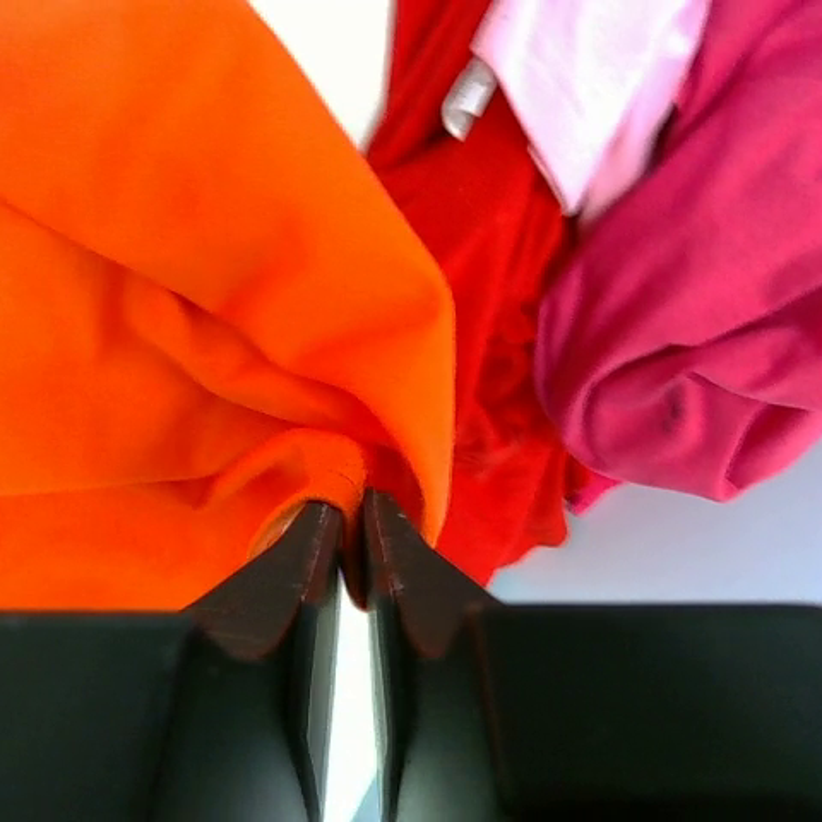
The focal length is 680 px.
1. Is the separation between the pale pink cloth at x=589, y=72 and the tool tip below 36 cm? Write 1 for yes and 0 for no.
1
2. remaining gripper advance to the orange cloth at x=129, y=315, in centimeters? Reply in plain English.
Looks like 7.6 cm.
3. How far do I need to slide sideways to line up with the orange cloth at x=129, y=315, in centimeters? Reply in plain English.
Close to 6.9 cm to the left.
